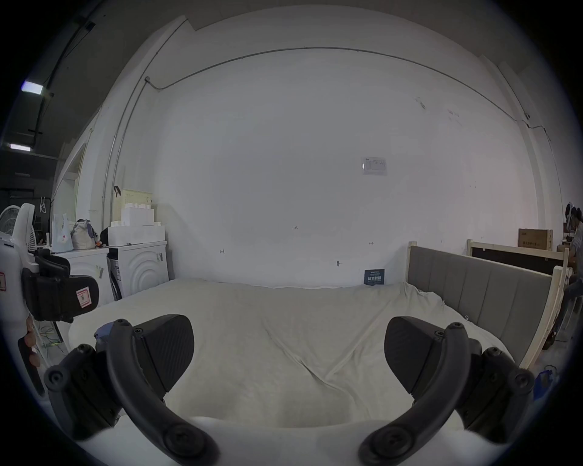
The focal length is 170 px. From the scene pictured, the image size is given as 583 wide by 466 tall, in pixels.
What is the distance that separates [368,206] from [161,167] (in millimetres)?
2230

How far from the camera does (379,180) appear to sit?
49.66 inches

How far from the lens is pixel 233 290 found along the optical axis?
1176 mm

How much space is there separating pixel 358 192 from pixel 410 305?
35.93 inches

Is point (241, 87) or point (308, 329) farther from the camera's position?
point (241, 87)

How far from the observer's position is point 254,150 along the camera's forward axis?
54.83 inches

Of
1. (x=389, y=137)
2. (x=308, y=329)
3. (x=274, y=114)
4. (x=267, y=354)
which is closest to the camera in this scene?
(x=267, y=354)

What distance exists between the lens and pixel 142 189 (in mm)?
1579

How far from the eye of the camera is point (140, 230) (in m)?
1.10

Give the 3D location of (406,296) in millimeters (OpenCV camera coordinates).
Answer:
(705, 390, 864)

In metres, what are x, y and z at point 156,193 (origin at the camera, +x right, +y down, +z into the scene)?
(-1.545, -0.460, 1.551)

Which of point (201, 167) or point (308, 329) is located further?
point (201, 167)

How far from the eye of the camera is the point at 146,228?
118.3 cm

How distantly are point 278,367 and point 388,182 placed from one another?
57.07 inches

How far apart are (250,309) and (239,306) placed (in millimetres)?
74

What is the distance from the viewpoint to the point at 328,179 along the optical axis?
4.314ft

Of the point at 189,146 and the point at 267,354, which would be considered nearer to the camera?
the point at 267,354

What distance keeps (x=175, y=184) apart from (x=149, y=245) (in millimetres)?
709

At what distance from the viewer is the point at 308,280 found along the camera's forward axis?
4.416 ft

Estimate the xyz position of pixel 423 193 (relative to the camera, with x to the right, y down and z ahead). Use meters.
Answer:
(1.167, -0.352, 1.210)

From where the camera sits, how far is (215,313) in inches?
31.66

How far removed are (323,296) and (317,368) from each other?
0.64m

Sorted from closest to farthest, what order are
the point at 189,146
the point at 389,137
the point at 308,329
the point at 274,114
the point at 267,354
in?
the point at 267,354 → the point at 308,329 → the point at 389,137 → the point at 274,114 → the point at 189,146
